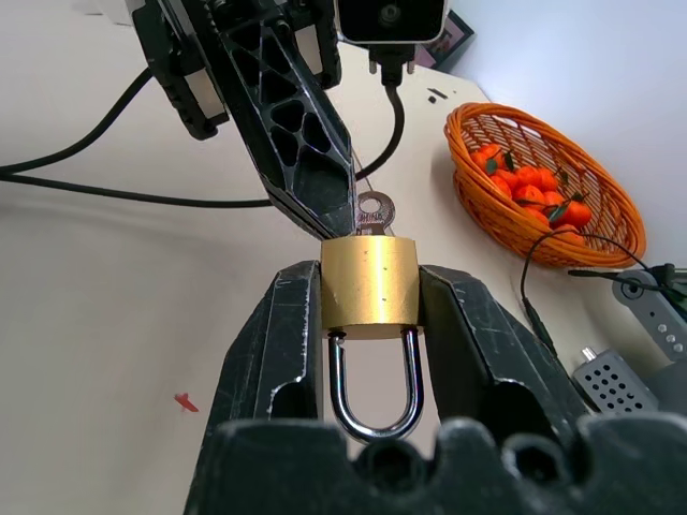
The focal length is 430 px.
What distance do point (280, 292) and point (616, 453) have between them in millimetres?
61

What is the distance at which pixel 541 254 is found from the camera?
47.3cm

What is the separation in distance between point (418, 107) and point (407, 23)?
0.507 meters

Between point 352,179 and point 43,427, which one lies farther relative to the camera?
point 43,427

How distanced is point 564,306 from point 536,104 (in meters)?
0.421

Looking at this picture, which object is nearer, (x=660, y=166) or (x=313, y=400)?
(x=313, y=400)

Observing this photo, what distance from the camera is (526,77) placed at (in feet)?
2.480

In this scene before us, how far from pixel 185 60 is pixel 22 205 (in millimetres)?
215

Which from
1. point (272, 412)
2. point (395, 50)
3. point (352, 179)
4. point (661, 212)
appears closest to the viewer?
point (272, 412)

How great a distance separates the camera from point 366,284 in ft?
0.312

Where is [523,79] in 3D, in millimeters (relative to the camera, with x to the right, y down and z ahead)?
(333, -323, 762)

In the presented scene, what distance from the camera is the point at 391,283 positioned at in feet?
0.315

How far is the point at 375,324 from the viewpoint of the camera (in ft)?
0.299

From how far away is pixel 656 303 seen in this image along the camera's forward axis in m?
0.424

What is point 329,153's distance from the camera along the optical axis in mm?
117

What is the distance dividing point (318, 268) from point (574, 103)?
0.733m

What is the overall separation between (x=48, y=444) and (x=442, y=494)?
231 mm

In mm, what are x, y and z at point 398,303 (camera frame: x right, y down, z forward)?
(13, 10, 94)

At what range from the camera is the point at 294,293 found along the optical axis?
87 mm

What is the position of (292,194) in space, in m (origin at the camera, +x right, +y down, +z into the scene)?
(-0.013, -0.017, 0.116)

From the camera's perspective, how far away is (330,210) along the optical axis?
116 millimetres

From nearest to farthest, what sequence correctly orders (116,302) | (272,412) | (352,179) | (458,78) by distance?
(272,412) < (352,179) < (116,302) < (458,78)

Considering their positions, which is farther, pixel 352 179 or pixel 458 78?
pixel 458 78
